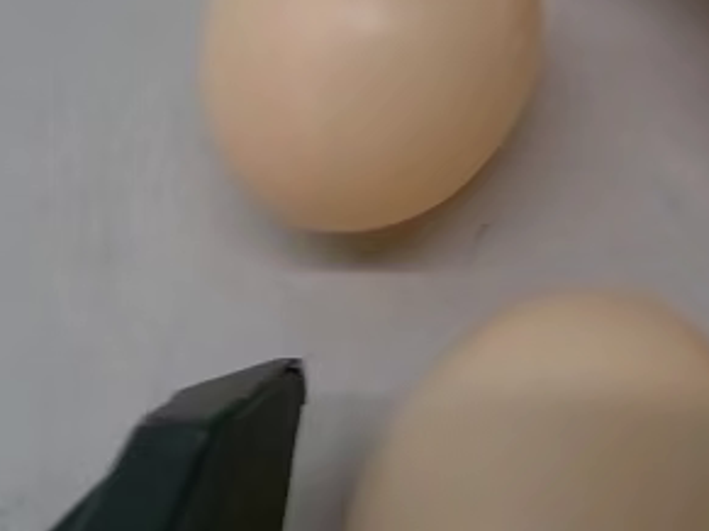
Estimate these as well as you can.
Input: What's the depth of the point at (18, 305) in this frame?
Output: 12.7 cm
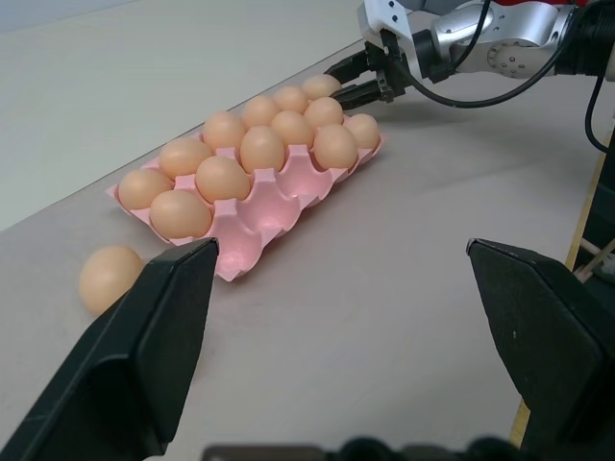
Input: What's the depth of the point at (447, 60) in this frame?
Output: 37.2 cm
